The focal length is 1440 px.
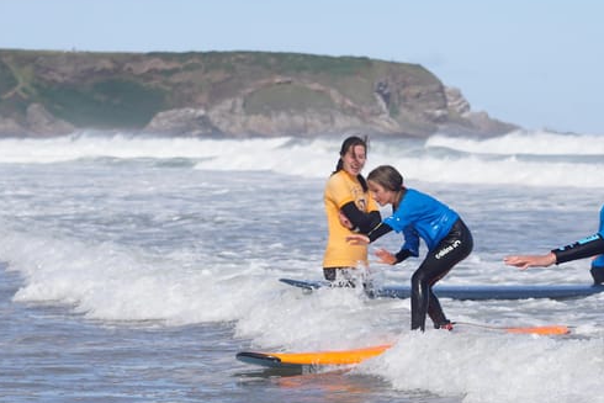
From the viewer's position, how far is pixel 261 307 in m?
13.4

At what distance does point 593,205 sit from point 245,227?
32.5 feet

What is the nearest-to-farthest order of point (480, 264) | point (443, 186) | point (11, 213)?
1. point (480, 264)
2. point (11, 213)
3. point (443, 186)

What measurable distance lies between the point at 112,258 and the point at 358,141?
22.4 ft

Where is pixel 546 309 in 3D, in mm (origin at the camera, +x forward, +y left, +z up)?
(13680, -2345, -1038)

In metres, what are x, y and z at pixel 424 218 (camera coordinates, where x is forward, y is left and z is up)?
(10.39, -0.89, -0.12)

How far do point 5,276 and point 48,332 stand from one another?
4.88 metres

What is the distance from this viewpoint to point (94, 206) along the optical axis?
30576 mm

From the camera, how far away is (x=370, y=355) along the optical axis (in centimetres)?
1064

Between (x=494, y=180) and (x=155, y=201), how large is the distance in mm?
15721

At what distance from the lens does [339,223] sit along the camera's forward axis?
11694 millimetres

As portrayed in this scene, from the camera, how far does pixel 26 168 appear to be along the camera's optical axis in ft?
185

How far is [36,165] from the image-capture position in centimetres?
5976

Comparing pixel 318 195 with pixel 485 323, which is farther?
pixel 318 195

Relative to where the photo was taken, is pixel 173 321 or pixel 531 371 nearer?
pixel 531 371

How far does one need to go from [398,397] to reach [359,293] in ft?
10.8

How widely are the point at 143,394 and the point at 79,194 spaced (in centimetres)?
2679

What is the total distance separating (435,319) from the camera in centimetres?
1094

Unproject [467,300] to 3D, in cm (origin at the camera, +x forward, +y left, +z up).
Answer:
(1445, -168, -100)

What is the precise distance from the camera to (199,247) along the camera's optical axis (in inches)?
806

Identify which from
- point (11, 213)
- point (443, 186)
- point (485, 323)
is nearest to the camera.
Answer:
point (485, 323)

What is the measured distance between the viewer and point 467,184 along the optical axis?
43975mm

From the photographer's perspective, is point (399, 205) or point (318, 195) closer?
point (399, 205)
